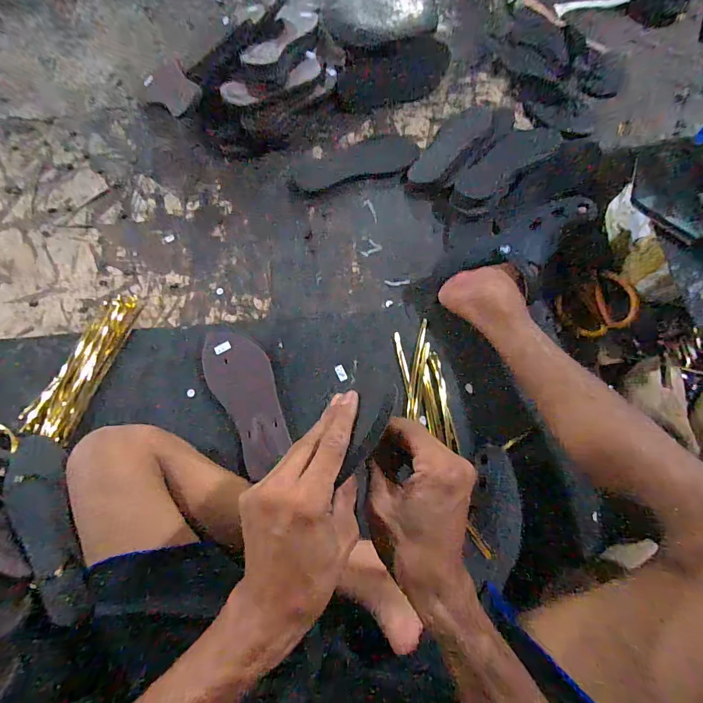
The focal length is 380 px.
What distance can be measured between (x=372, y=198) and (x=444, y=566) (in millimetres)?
611

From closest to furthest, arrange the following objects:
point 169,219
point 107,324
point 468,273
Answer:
point 468,273, point 107,324, point 169,219

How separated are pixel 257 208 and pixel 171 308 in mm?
238

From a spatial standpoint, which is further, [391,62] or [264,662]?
[391,62]

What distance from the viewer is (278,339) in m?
0.614

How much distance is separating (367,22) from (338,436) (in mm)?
823

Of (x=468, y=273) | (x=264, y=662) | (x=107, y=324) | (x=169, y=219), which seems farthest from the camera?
(x=169, y=219)

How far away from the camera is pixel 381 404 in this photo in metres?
0.573

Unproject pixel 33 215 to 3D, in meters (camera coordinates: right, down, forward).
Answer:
(-0.595, -0.254, 0.711)

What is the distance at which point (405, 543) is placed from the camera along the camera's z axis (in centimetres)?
27.1

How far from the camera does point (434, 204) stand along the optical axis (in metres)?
0.667

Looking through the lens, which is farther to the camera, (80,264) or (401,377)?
(80,264)

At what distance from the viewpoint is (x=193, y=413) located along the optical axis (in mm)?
579

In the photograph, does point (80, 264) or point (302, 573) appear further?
point (80, 264)

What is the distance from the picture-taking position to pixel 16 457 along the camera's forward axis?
0.538 m

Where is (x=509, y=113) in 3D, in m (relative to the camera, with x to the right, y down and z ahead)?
(0.304, -0.458, 0.733)

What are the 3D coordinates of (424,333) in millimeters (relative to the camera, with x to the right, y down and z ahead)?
(115, -28, 595)

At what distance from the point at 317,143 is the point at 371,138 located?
10.5 cm

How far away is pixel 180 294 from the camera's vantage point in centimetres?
66.7

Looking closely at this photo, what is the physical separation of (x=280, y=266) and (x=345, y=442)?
0.445 m

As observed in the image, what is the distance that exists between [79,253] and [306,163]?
44.7 cm

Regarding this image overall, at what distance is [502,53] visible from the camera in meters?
0.804

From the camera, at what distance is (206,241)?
0.690m
